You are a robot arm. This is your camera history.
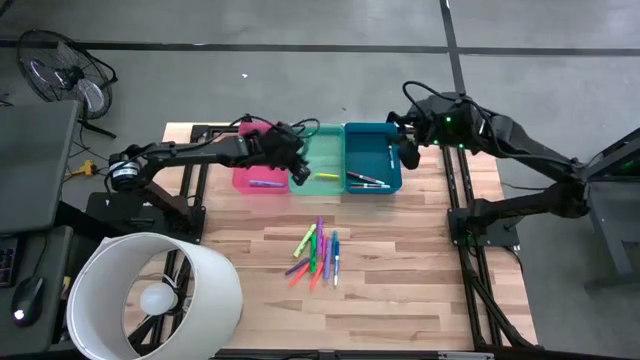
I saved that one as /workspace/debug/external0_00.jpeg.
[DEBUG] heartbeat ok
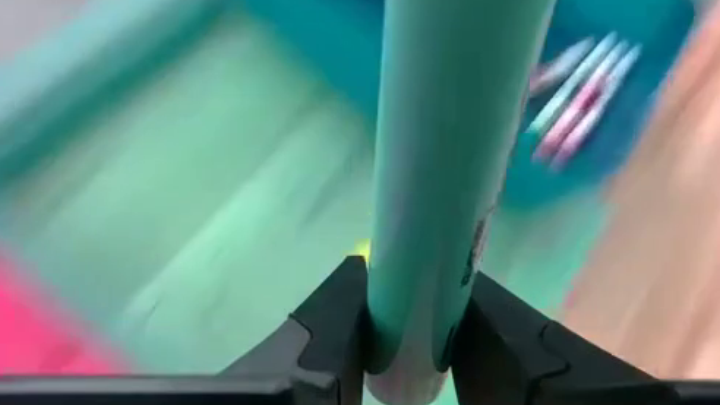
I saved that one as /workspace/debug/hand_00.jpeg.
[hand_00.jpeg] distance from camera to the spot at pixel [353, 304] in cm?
8.1 cm.
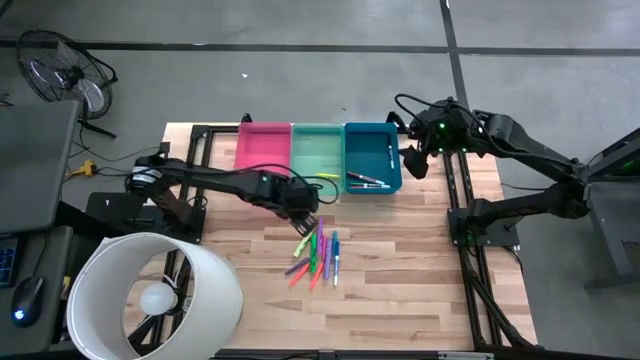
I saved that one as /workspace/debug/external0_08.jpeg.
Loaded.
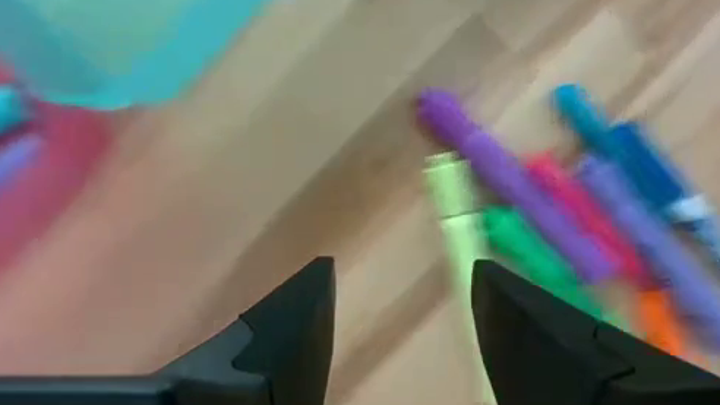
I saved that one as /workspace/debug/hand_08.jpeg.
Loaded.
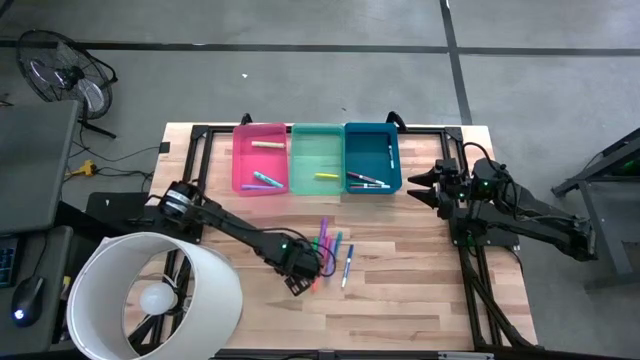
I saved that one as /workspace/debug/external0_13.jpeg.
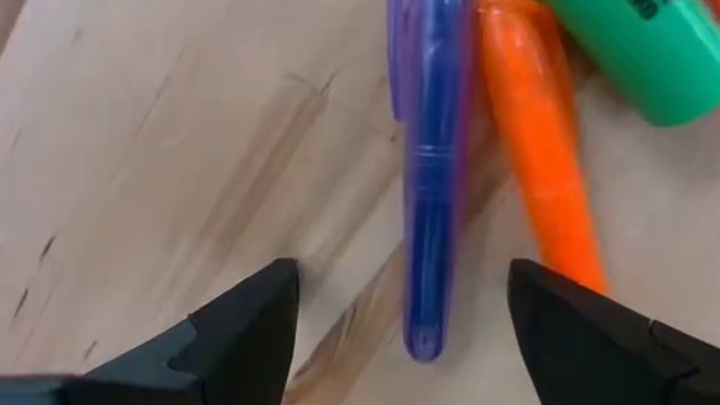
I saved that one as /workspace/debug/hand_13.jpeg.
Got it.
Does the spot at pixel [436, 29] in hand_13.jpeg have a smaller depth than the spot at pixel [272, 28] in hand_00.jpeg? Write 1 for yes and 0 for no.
1
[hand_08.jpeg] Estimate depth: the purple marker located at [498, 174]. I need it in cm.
21.4 cm.
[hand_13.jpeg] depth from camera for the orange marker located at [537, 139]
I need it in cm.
8.9 cm.
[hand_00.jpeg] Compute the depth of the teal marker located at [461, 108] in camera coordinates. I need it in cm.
5.5 cm.
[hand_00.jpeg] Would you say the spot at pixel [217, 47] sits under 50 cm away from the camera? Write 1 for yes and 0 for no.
1
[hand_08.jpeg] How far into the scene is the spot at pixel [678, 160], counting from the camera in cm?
22.5 cm.
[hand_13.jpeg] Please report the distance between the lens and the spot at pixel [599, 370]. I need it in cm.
7.3 cm.
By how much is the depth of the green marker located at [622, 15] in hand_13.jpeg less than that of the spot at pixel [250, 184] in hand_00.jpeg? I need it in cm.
19.7 cm.
